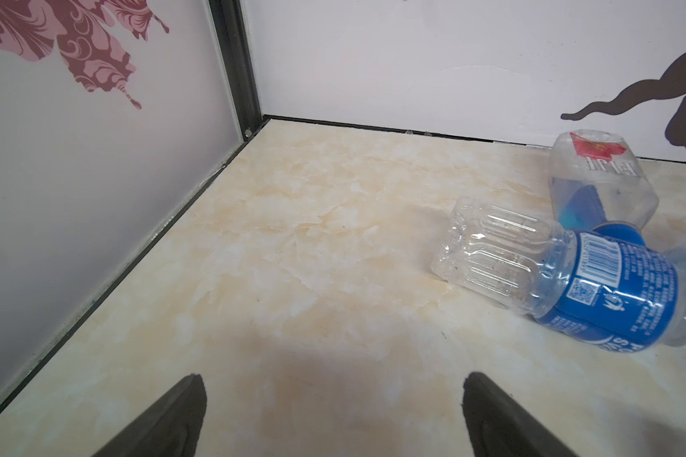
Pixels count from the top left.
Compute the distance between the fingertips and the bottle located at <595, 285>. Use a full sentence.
The Euclidean distance from the gripper fingertips to the bottle located at <595, 285> is 16.6 centimeters.
